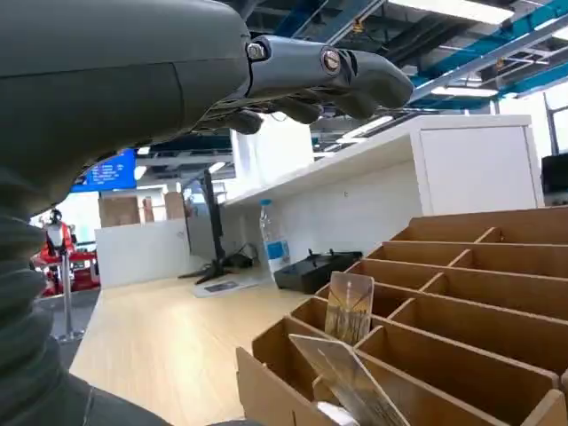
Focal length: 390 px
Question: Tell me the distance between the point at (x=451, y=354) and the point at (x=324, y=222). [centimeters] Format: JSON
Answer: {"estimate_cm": 81.7}

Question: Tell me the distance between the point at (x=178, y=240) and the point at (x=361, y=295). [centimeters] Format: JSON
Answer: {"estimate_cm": 149.4}

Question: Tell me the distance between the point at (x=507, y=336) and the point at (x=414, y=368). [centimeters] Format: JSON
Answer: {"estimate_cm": 4.4}

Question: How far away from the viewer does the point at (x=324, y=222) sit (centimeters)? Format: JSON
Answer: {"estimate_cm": 96.5}

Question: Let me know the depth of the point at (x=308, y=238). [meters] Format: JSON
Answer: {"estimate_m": 1.038}

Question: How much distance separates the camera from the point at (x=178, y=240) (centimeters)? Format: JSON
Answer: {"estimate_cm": 163.1}

